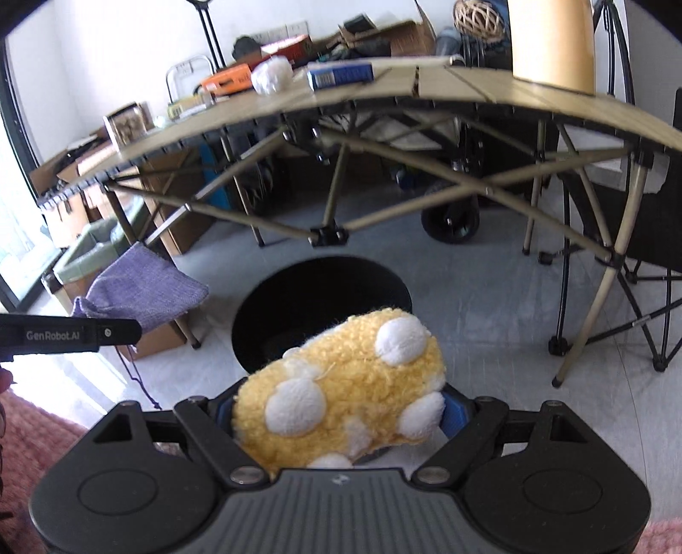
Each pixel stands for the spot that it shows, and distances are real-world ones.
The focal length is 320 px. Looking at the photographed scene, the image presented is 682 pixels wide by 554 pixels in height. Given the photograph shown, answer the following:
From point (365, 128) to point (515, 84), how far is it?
1.695 feet

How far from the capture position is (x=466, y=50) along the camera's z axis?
1.639ft

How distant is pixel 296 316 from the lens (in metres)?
0.492

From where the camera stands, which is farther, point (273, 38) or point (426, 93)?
point (273, 38)

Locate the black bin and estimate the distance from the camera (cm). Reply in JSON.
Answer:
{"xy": [316, 298], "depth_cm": 48.9}

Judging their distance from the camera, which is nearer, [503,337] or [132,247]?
[132,247]

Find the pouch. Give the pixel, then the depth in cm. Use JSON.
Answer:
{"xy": [145, 292], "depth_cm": 24.7}

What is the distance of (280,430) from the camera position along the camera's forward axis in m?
0.090

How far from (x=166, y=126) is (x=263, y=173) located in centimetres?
37.8

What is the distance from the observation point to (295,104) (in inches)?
9.56

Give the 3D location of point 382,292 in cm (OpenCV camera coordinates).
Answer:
(5.6, -2.0, 43.8)

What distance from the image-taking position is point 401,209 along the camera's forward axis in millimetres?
366

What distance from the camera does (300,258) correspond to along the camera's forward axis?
93.5 centimetres

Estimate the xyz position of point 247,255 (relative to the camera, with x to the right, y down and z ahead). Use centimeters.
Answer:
(-31.5, -17.2, 100.5)

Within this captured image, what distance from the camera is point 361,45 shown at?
591mm

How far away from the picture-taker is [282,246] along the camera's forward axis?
3.290 ft

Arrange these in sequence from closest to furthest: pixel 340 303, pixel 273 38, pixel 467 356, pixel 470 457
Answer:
pixel 470 457 → pixel 340 303 → pixel 467 356 → pixel 273 38

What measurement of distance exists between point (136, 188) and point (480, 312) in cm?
73.6

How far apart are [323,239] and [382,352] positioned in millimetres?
324

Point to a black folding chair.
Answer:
(657, 205)
